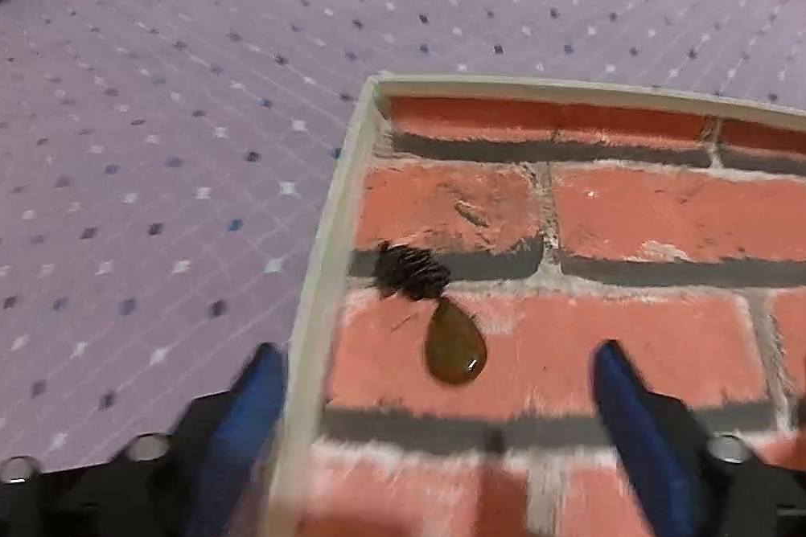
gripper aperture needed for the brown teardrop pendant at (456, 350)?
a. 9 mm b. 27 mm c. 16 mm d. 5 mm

b

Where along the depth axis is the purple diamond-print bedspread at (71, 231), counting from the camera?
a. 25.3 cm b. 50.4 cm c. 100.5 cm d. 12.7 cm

a

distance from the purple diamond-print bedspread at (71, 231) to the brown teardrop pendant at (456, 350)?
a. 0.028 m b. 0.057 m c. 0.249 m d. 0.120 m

c

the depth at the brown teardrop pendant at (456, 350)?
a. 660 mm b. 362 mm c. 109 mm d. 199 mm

d

